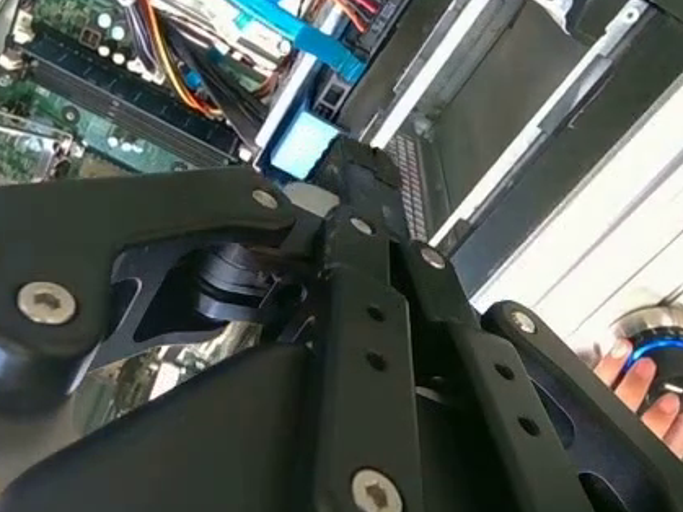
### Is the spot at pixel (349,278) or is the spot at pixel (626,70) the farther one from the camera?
The spot at pixel (626,70).

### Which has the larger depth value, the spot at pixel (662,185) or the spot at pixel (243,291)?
The spot at pixel (662,185).

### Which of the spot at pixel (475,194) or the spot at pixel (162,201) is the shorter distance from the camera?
The spot at pixel (162,201).

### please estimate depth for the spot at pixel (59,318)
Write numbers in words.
Seven centimetres.

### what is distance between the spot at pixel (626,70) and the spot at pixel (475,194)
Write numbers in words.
Seven centimetres.

